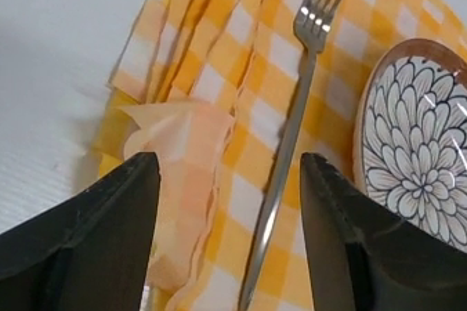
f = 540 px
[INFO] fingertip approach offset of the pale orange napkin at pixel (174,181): 43 millimeters
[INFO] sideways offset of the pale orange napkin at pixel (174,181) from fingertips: left: 31 millimeters
